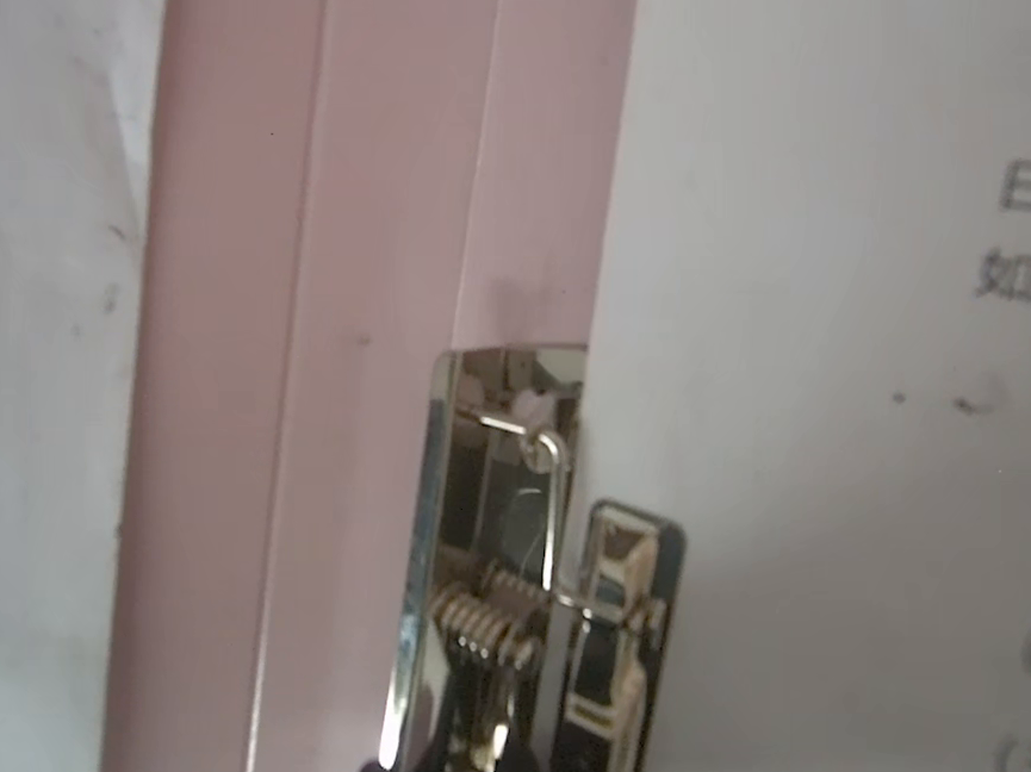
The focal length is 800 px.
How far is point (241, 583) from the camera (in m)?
0.117
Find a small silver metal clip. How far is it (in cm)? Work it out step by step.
Position in the image: (528, 646)
Opposite edges: (390, 697), (646, 735)
Size in pixels = sqrt((646 - 390)**2 + (735 - 697)**2) = 259 px
Physical size ~ 3.0 cm
Depth = focal length * physical size / size in pixels = 800 * 3.0 / 259 = 9.3 cm
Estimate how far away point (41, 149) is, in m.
0.111
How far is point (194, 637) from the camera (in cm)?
12.1
